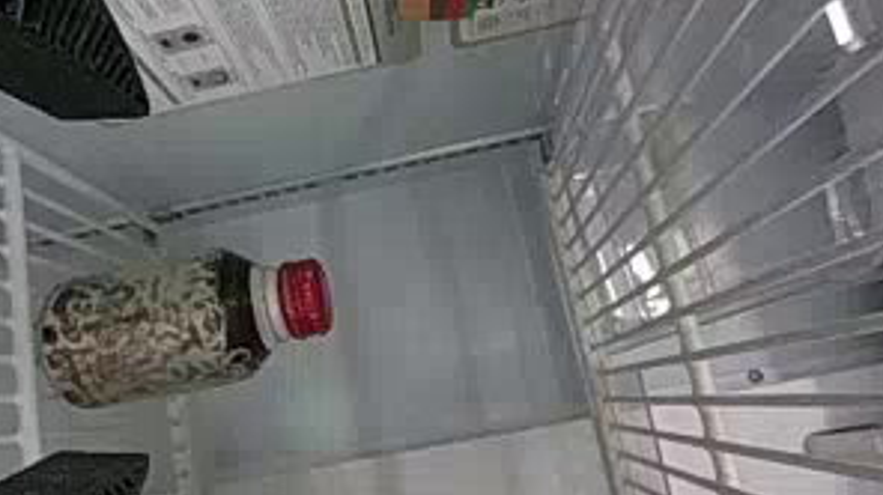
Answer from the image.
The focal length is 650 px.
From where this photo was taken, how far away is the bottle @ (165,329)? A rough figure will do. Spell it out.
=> twenty-eight centimetres
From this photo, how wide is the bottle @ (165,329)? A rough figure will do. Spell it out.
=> six centimetres
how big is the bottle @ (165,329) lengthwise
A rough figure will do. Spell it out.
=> thirteen centimetres
